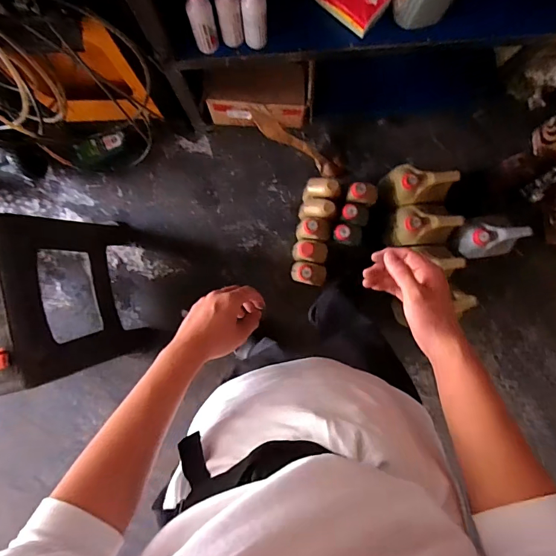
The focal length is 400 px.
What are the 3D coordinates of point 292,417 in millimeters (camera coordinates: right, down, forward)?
(15, 146, 419)

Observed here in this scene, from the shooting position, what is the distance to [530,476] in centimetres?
37.3

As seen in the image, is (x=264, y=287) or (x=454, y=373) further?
(x=264, y=287)

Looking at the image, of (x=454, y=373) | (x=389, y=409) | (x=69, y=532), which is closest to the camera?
(x=69, y=532)

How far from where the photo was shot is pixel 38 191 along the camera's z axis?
54.11 inches

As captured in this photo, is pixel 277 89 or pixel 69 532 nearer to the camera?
pixel 69 532

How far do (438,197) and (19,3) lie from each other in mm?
1097

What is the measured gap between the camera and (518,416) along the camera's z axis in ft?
4.702

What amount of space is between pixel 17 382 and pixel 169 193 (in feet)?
2.633

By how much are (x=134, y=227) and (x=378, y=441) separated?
1.248 metres

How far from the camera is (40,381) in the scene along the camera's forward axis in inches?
32.72

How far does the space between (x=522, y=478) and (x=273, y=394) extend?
265 mm

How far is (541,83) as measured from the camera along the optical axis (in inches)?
51.13

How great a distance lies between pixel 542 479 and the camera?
0.371m

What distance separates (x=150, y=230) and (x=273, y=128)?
562 mm

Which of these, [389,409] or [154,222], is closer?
[389,409]

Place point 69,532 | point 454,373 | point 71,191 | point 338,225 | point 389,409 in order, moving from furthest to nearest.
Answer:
point 71,191 > point 338,225 > point 389,409 > point 454,373 > point 69,532

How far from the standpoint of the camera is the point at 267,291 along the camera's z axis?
1409mm

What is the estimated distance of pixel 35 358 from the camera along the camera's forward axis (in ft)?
2.688

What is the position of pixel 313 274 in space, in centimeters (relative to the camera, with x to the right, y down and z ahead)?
(10.7, -1.2, 121.1)

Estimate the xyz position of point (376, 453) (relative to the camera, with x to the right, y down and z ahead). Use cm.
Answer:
(9.3, 16.5, 37.5)

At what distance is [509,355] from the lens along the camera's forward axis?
1.432m

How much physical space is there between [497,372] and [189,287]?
115.0 cm
